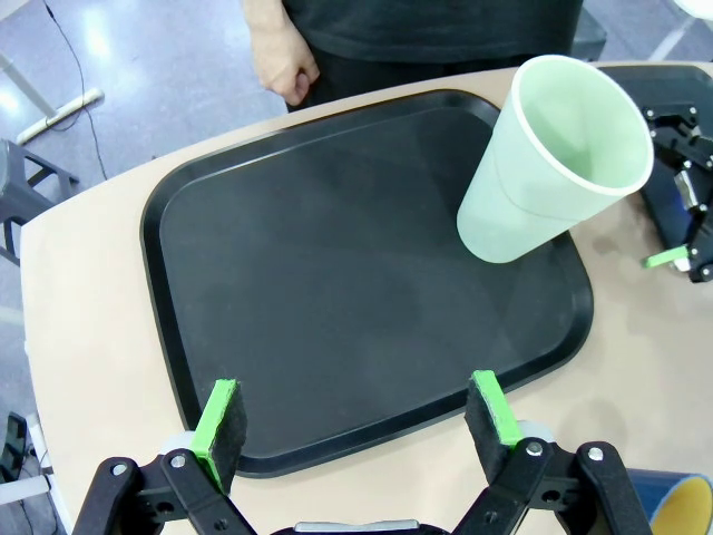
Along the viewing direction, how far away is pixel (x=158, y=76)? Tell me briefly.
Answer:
Estimated at 138.5 cm.
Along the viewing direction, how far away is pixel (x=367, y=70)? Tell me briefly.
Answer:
Estimated at 42.5 cm.
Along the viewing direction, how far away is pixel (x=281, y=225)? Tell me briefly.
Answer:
Estimated at 32.3 cm.
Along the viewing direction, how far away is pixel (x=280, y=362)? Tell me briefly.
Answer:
Estimated at 29.6 cm.
